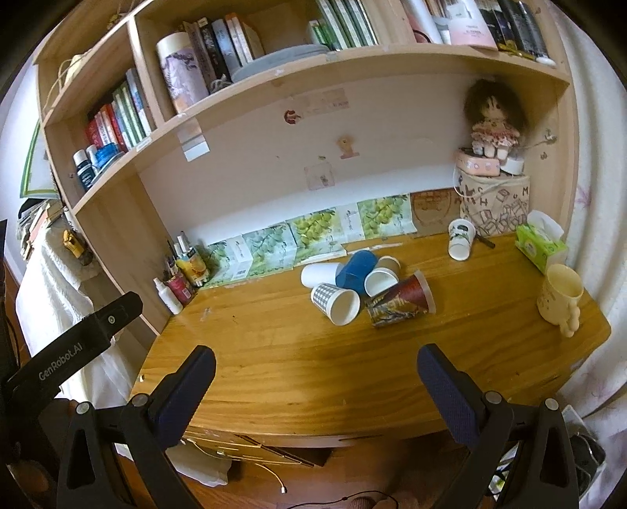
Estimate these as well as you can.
The grey checked cup at (335, 300) has a depth from the camera of 0.424 m.
The 3D distance between pixel (401, 187) and the red-brown printed cup at (400, 302) comes to 0.373 m.
The distance between the lens and the wooden desk at (294, 352) is 0.435 m.
The estimated depth of the red-brown printed cup at (400, 302) from the camera is 0.380 m.
Between the wooden desk at (294, 352) and the beige cup at (382, 278), the distance is 0.218 m.
The beige cup at (382, 278) has a depth from the camera of 0.449 m.
From the blue cup at (357, 270) to the white patterned cup at (461, 239) it is 0.252 m.
